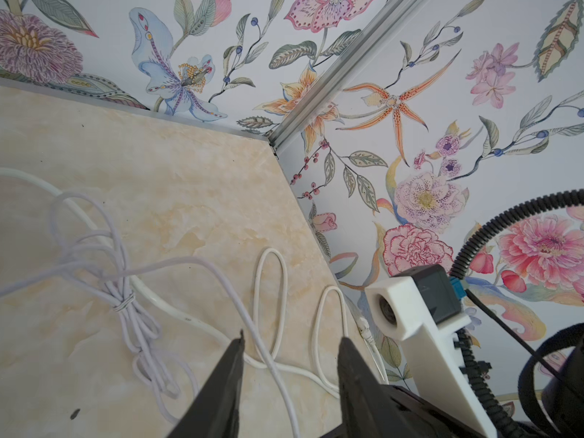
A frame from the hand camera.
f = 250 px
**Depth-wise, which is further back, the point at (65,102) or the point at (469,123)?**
point at (469,123)

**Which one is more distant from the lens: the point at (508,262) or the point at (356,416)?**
point at (508,262)

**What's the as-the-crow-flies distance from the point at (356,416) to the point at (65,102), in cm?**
44

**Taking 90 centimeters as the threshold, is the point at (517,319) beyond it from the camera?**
no

